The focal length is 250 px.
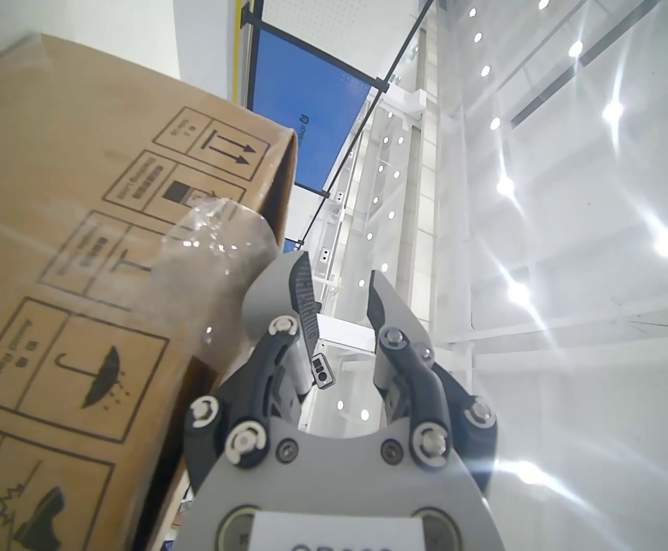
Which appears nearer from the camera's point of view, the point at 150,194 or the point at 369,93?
the point at 150,194

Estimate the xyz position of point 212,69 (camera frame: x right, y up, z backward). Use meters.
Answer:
(-0.849, 1.364, -1.562)

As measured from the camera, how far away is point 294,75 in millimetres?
1973

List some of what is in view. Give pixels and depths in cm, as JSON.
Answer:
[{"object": "box", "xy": [93, 219], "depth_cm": 9.2}]

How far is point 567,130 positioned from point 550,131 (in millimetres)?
285

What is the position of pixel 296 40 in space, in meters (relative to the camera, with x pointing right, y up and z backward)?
(-0.334, 1.742, -1.758)

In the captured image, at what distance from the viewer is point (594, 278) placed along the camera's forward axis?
9.446ft

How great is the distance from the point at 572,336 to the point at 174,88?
14.121 feet

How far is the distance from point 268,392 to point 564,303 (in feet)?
14.138

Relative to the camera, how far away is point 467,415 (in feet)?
0.220

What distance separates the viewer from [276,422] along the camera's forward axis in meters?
0.066

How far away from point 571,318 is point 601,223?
4.079 ft

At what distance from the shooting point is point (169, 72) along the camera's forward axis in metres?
0.251

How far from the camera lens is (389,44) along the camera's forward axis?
1.682 metres

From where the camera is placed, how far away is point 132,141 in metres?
0.112

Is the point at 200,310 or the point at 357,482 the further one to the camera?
the point at 200,310

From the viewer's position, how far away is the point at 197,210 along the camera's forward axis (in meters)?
0.111

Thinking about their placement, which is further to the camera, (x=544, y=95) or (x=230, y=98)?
(x=544, y=95)
